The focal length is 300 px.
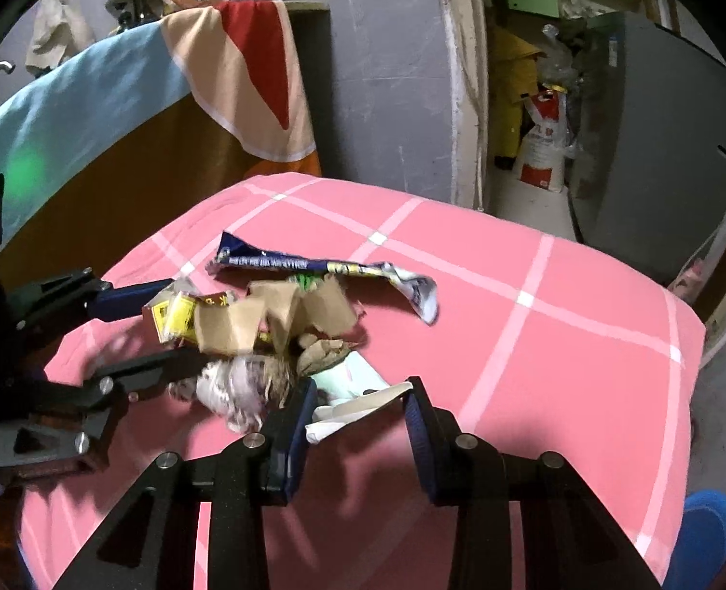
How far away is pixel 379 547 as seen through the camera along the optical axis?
0.082 m

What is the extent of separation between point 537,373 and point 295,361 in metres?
0.116

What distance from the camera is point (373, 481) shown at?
103mm

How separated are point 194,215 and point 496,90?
1.334m

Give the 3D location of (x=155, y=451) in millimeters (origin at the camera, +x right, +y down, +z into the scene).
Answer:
(-109, 81, 111)

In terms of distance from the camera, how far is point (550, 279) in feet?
0.522

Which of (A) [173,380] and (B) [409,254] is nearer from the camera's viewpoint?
(A) [173,380]

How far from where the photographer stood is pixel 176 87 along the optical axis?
0.221 m

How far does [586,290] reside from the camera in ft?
0.481

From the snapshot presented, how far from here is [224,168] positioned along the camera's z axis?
33.0cm

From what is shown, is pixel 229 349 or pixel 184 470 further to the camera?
pixel 229 349

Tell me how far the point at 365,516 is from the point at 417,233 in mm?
175

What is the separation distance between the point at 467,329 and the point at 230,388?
0.384 feet

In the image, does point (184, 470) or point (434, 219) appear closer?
point (184, 470)

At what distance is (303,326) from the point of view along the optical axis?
0.137 m

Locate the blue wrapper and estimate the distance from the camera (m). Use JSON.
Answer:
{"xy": [320, 268], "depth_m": 0.148}

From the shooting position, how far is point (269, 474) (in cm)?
6.4

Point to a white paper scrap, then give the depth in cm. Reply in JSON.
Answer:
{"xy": [354, 405], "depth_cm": 10.4}

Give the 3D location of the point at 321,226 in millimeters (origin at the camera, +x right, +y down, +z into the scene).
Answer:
(-30, -51, 216)
